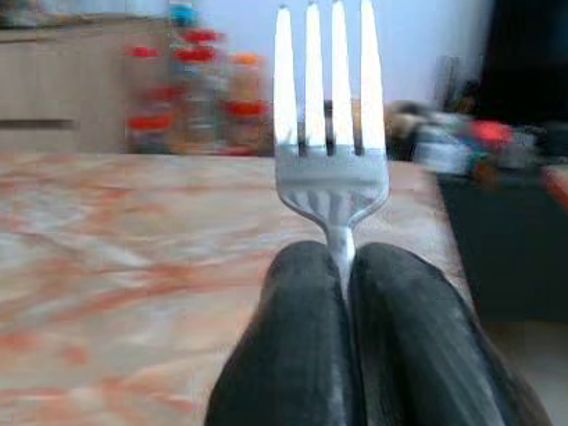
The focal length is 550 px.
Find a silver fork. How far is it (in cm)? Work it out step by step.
Position in the image: (336, 188)
Endpoints: (275, 154), (386, 148)
Size in the image = √((386 − 275)² + (154 − 148)²) = 111 px
Actual size ≈ 2.4 cm
Depth = focal length × actual size ÷ size in the image = 550 × 2.4 ÷ 111 = 11.9 cm
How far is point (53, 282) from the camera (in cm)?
46.3
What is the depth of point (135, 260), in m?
0.50
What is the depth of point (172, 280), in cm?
45.9
